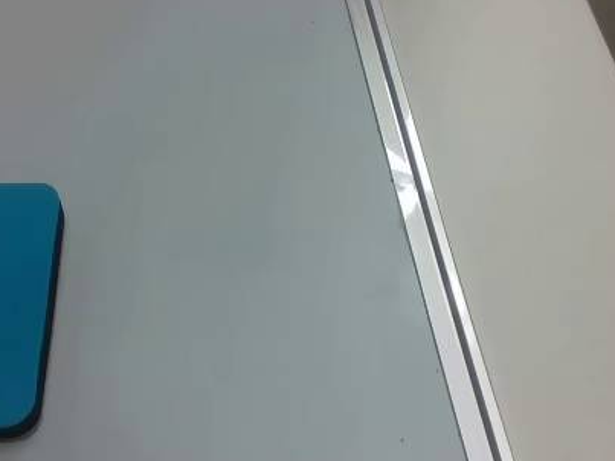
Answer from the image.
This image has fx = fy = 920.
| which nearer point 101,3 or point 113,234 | Point 113,234 |
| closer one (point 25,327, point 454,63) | Point 25,327 |
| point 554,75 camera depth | 19 inches |
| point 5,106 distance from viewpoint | 18 inches |
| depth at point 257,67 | 18 inches |
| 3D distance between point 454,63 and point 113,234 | 8 inches |
